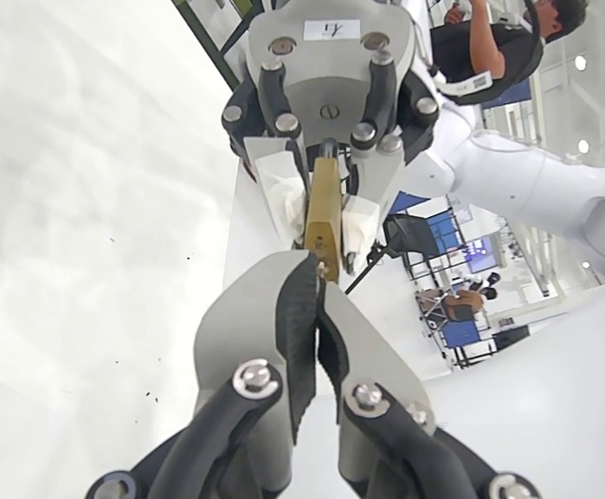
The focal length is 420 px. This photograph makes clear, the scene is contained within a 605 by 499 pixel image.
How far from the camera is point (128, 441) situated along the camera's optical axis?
27.6 cm

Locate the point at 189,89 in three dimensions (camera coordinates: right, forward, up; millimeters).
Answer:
(-145, 559, 206)

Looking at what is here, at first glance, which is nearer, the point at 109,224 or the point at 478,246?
the point at 109,224

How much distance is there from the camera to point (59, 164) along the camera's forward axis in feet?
1.045

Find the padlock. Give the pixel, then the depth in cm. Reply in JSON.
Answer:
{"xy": [324, 215], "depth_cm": 14.4}

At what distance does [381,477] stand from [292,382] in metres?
0.032

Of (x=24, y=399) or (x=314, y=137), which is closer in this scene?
(x=314, y=137)

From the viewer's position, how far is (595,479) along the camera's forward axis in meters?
0.282

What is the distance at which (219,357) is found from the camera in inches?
3.62

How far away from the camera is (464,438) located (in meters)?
0.351

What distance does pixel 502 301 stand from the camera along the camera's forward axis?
16.473 ft

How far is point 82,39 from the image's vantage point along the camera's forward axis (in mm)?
396

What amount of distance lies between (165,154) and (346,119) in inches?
12.20

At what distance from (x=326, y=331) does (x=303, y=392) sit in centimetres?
1.7

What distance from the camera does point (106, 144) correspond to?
0.376 metres

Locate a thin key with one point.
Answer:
(319, 266)

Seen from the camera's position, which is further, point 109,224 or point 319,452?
point 319,452

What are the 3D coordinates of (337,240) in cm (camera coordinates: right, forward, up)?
(1.2, 14.7, 0.3)

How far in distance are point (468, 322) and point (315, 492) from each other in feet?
16.383
